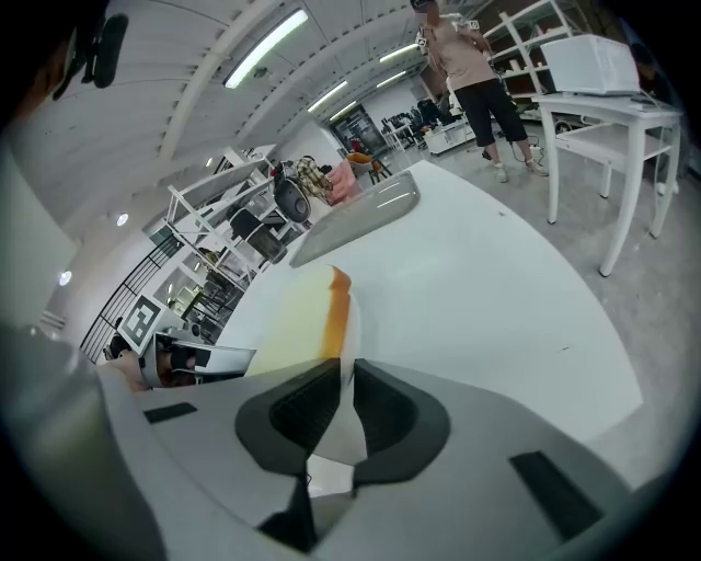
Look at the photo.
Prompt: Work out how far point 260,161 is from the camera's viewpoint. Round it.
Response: 2.40 m

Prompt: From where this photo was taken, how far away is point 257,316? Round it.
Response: 0.37 m

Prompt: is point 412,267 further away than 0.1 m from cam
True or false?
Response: true

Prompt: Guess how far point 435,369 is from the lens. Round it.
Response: 0.10 m

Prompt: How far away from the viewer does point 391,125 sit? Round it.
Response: 3.54 m

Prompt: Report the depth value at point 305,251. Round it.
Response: 0.44 m

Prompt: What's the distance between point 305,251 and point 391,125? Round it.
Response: 5.14 m

